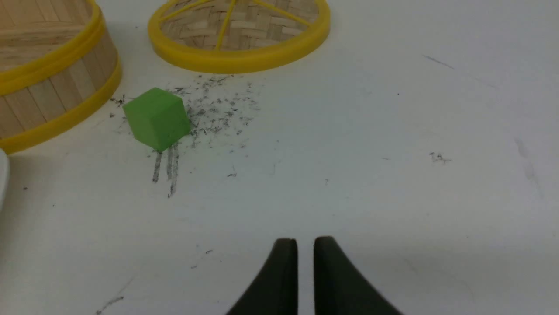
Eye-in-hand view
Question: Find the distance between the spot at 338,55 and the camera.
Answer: ~39.2 cm.

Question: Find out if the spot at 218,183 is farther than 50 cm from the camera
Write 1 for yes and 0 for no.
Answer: 0

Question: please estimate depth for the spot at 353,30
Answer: ~42.8 cm.

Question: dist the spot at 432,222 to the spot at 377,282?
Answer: ~5.6 cm.

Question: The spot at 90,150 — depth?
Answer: ~31.0 cm.

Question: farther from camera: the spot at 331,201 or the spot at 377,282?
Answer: The spot at 331,201.

